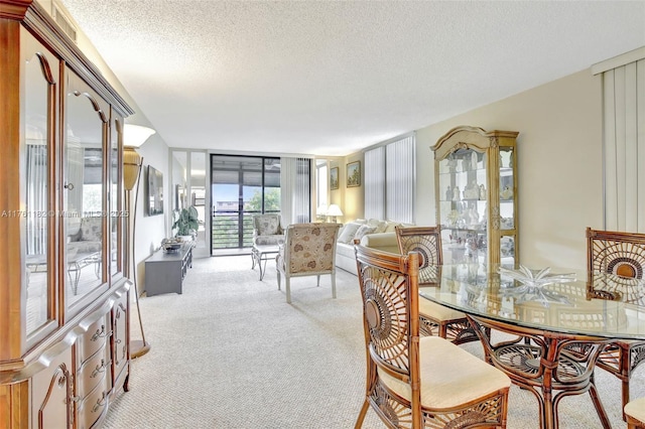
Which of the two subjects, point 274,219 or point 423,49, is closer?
point 423,49

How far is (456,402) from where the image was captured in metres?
1.16

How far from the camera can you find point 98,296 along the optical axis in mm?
1540

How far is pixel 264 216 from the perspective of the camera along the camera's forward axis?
22.2 feet

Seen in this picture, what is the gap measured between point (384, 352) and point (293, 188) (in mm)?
6861

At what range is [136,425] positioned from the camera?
1685mm

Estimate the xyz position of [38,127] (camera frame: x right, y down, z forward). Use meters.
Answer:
(-0.97, -0.30, 1.06)

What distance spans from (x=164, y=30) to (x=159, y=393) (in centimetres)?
244

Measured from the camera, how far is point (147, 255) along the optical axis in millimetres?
4641

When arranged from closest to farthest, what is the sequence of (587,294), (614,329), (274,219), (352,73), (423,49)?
(614,329)
(587,294)
(423,49)
(352,73)
(274,219)

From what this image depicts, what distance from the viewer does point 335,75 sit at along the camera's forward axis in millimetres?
2971

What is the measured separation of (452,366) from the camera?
1.36 metres

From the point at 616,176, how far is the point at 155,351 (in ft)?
13.6

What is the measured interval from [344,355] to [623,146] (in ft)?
9.59

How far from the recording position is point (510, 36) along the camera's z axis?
2287 mm

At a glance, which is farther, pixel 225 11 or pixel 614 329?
pixel 225 11

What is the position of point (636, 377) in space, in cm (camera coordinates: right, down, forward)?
(217, 113, 216)

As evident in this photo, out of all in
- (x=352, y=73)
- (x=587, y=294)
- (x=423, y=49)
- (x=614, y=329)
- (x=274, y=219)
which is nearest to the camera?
(x=614, y=329)

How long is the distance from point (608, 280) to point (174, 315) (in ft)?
12.4

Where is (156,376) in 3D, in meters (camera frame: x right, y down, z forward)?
(-1.16, 1.13, 2.18)

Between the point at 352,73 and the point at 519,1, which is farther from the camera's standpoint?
the point at 352,73

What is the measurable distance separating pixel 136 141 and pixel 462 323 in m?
2.68

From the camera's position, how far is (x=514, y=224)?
353cm
